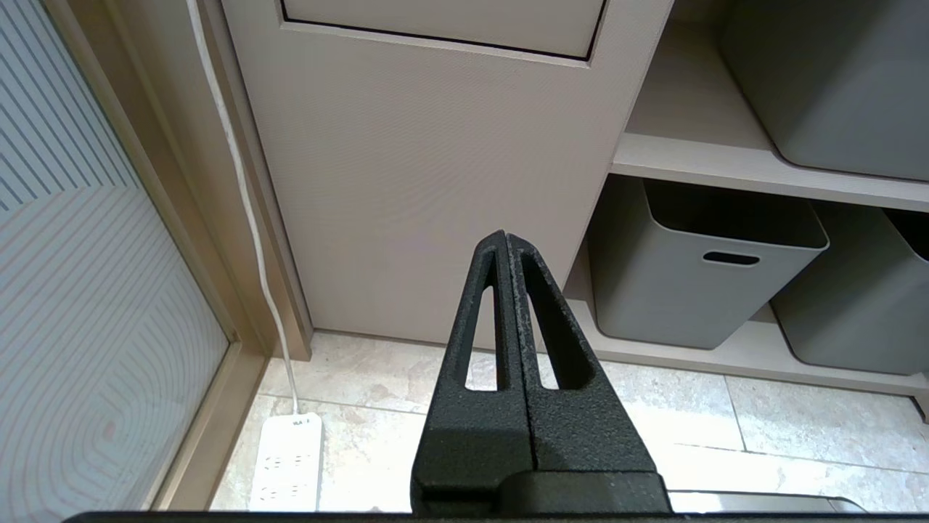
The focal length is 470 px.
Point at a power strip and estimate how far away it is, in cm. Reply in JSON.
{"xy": [288, 465], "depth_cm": 67.3}
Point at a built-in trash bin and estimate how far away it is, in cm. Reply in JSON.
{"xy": [698, 248], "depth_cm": 64.4}
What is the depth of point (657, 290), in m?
0.725
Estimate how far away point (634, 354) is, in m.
0.843
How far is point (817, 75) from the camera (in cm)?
51.0
